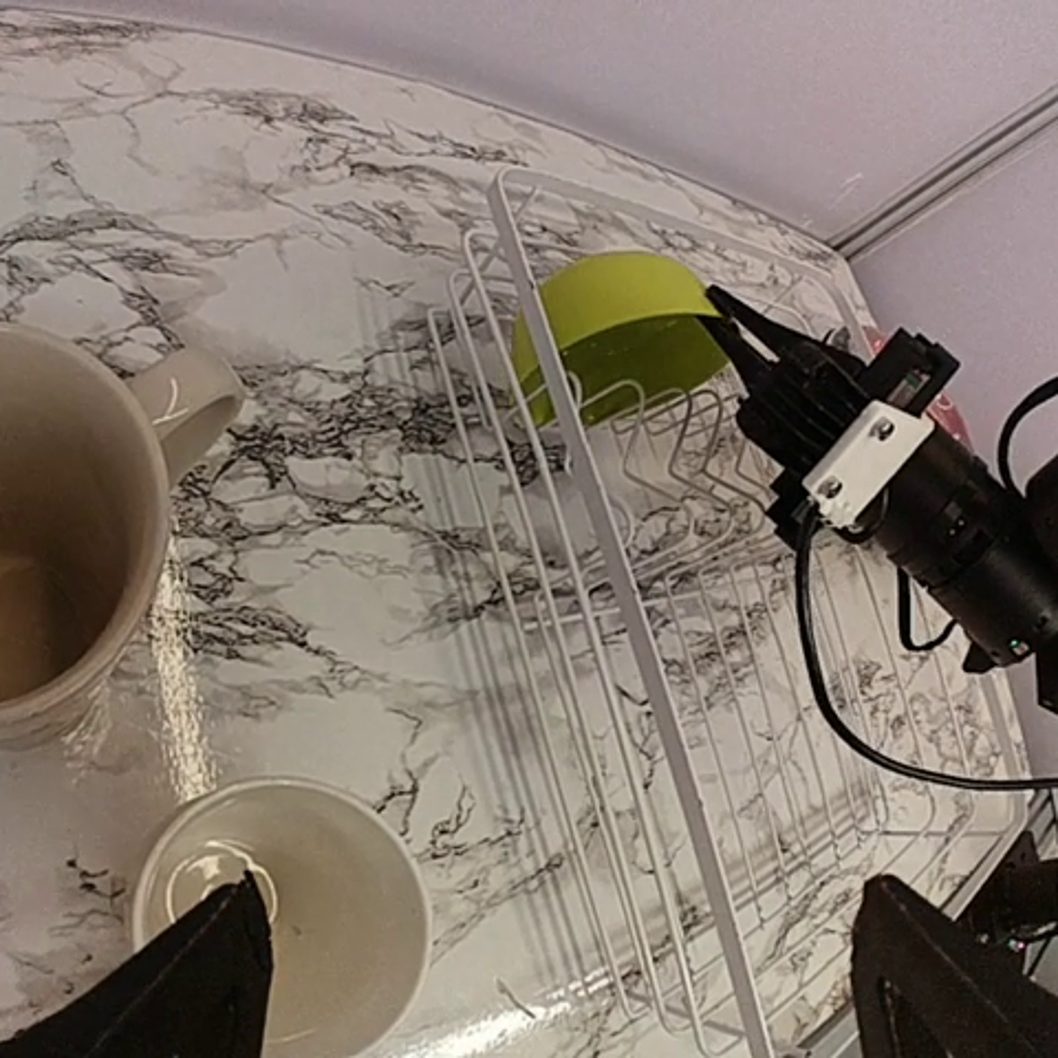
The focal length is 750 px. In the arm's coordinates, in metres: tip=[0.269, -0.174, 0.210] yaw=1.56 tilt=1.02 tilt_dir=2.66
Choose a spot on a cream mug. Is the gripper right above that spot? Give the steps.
Cream mug: pixel (5, 472)
Where the gripper would land: (280, 887)
Error right in the picture ≈ -0.104 m
Error up in the picture ≈ 0.104 m
Picture right, in the arm's axes = (cos(yaw), sin(yaw)) = (cos(1.56), sin(1.56)) = (0.011, 1.000)
Picture up, in the arm's axes = (-sin(yaw), cos(yaw)) = (-1.000, 0.011)
Move = error right × picture right + error up × picture up = -0.104 × (0.011, 1.000) + 0.104 × (-1.000, 0.011) = (-0.105, -0.103) m
New position = tip + move = (0.269, -0.174) + (-0.105, -0.103) = (0.164, -0.277) m
Distance to move = √((-0.105)² + (-0.103)²) = 0.147 m
Lined up (within 0.02 m)? 0.147 ≥ 0.02, so no
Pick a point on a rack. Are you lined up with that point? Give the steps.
Rack: pixel (710, 732)
Where the gripper would land: (280, 887)
Error right in the picture ≈ 0.256 m
Error up in the picture ≈ 0.085 m
Picture right, in the arm's axes = (cos(yaw), sin(yaw)) = (cos(1.56), sin(1.56)) = (0.011, 1.000)
Picture up, in the arm's axes = (-sin(yaw), cos(yaw)) = (-1.000, 0.011)
Move = error right × picture right + error up × picture up = 0.256 × (0.011, 1.000) + 0.085 × (-1.000, 0.011) = (-0.082, 0.257) m
New position = tip + move = (0.269, -0.174) + (-0.082, 0.257) = (0.187, 0.083) m
Distance to move = √((-0.082)² + 0.257²) = 0.270 m
Lined up (within 0.02 m)? 0.270 ≥ 0.02, so no
